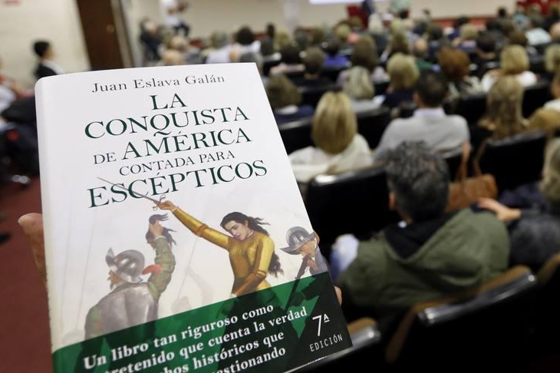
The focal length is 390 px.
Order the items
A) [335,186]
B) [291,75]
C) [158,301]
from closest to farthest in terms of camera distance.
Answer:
[158,301], [335,186], [291,75]

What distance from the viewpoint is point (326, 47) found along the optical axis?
15.4 ft

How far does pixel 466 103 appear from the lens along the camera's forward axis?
272 centimetres

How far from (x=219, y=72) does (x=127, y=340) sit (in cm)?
36

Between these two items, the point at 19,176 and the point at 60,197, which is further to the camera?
the point at 19,176

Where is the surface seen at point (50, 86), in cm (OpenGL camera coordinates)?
(-28, 14, -56)

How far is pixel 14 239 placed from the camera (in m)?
3.22

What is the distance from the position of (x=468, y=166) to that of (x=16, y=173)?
4.22 m

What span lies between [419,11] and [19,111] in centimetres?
1167

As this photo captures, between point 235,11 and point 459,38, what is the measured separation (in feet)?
24.8

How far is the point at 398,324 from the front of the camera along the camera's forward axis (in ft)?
3.94

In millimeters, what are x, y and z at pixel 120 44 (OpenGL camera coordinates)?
(-3029, 2889, -8207)

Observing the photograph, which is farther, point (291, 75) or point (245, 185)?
point (291, 75)

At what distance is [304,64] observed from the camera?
12.8 ft

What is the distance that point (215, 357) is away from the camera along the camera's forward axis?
19.1 inches

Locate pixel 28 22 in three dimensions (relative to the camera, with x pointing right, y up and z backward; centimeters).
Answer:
(-301, 208, -532)

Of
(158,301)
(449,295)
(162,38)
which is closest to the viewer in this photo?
(158,301)

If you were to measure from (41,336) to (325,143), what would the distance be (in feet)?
5.53

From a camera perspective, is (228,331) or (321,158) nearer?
(228,331)

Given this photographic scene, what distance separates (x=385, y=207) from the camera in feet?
6.52

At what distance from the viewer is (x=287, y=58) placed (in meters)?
3.91

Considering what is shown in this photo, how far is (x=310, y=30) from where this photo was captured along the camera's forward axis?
27.1ft

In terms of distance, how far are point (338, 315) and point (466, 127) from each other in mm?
1914
